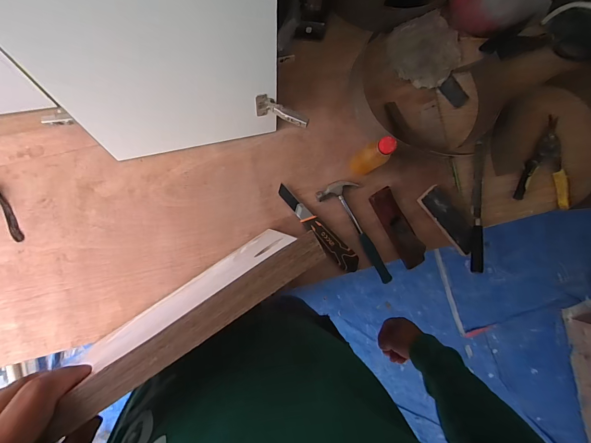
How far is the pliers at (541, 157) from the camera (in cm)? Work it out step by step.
Edge pixels: (549, 116), (565, 209)
Actual span parallel to the image plane ≈ 23.5 cm
Span in the image = sqrt((565 - 549)^2 + (209 - 116)^2) = 94 px
Focal length ≈ 310 px
Depth = focal length * actual span / span in the image = 310 * 23.5 / 94 = 77.5 cm
